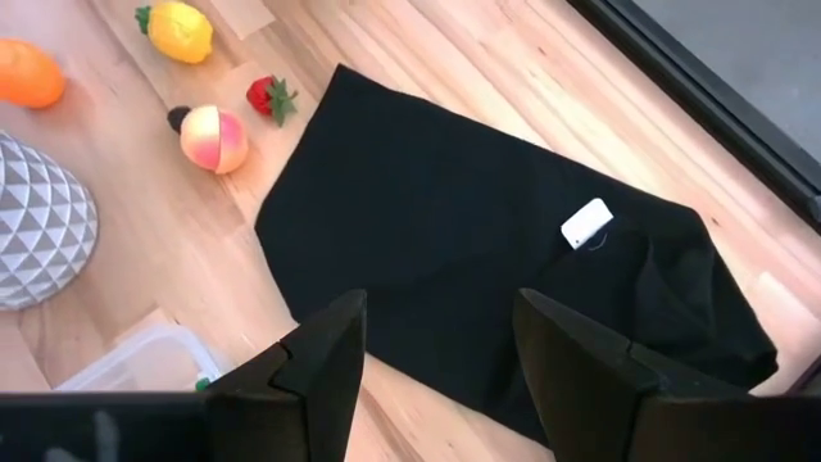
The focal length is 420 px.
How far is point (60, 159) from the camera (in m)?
0.361
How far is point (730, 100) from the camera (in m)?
0.383
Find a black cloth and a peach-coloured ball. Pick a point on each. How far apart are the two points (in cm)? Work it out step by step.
Black cloth: pixel (488, 282), depth ≈ 33.6 cm
Peach-coloured ball: pixel (213, 139), depth ≈ 32.5 cm
Offset across the image ≈ 24.4 cm
Depth offset = 33.6 - 32.5 = 1.1 cm
Straight-line distance = √(offset across the image² + depth offset²) = √(24.4² + 1.1²) = 24.4 cm
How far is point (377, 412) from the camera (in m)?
0.310
